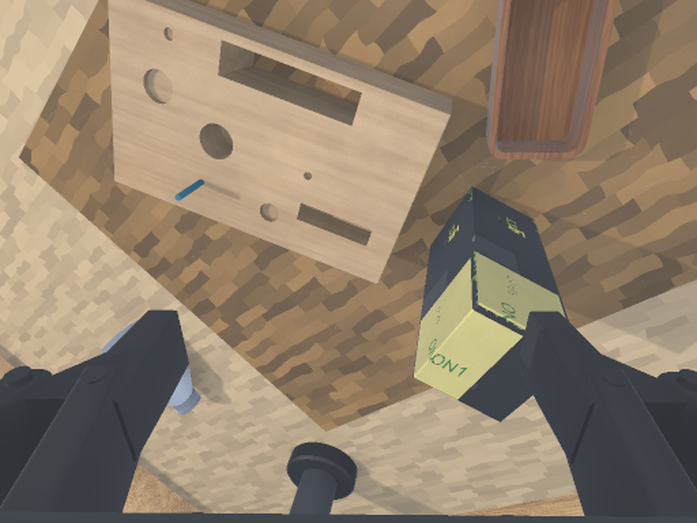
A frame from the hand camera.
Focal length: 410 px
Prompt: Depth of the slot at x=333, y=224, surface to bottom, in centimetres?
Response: 2 cm

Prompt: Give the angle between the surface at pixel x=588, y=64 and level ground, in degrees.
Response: 89 deg

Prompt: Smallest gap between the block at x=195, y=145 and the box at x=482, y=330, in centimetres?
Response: 3 cm

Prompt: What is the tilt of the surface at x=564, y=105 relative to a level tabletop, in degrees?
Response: 0 deg

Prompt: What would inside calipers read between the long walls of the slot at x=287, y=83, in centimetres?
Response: 2 cm

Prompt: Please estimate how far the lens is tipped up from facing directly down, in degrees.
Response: 34 deg

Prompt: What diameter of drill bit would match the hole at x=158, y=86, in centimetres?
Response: 2 cm

